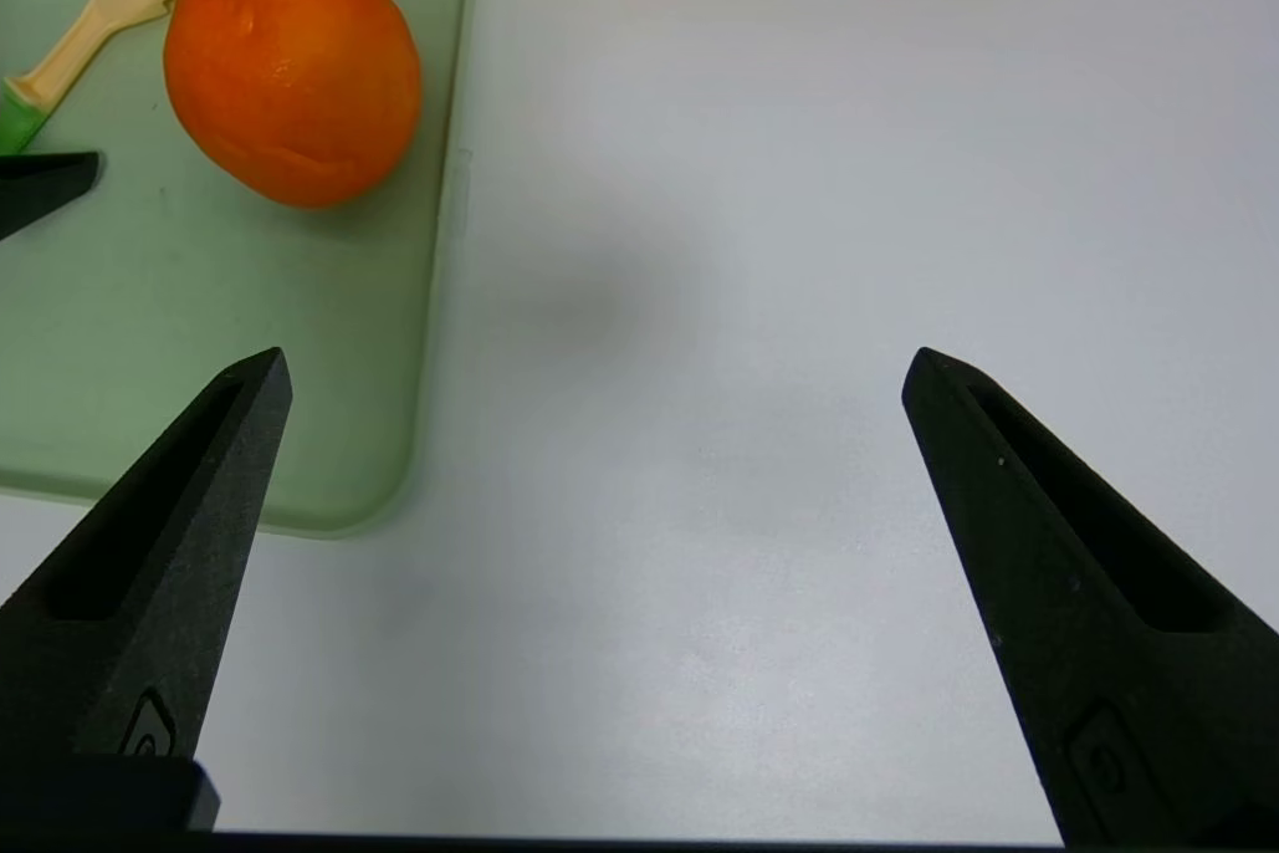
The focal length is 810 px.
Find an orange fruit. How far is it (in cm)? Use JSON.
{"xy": [288, 42], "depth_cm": 21.5}
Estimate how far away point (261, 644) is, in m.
0.290
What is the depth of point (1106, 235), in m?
0.267
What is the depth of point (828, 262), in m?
0.275
